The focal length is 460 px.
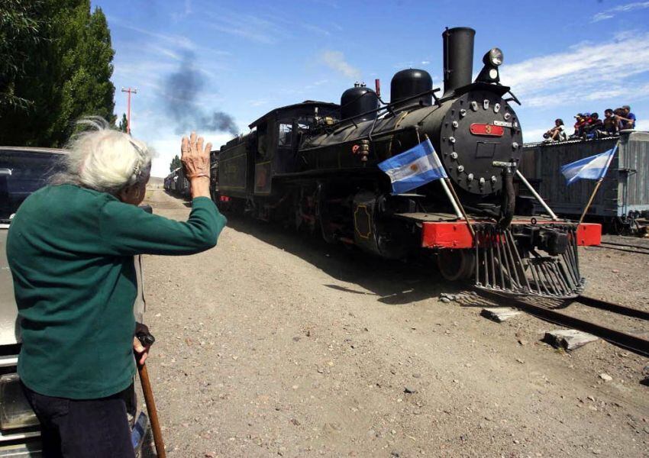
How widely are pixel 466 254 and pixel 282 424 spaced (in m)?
3.63

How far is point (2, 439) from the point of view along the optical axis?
5.98ft

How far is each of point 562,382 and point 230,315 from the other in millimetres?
3185

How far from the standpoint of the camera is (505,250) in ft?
17.7

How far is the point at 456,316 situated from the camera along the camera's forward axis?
5.16 metres

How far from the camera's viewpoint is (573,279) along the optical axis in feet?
18.4

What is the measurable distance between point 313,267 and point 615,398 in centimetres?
494

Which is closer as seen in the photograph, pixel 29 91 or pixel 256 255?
pixel 256 255

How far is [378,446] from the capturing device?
2.78 meters

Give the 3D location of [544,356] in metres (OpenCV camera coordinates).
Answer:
(1.95, 1.13, 4.09)

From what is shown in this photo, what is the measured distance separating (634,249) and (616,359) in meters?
6.95

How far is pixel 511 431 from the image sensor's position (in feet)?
9.52

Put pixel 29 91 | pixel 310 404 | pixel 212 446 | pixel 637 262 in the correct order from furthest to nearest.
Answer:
pixel 29 91, pixel 637 262, pixel 310 404, pixel 212 446

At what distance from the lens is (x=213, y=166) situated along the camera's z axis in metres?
21.2

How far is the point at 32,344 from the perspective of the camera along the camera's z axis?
1499 millimetres

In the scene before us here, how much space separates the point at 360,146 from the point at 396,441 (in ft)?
15.9

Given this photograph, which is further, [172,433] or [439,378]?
[439,378]

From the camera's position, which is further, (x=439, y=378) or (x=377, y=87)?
(x=377, y=87)

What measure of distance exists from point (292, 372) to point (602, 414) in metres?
2.23

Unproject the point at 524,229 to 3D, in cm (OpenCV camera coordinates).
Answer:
(244, 0, 561)

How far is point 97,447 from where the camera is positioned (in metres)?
1.51

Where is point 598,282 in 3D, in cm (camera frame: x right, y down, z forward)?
(399, 78, 671)

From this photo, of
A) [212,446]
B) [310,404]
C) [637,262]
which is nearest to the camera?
[212,446]
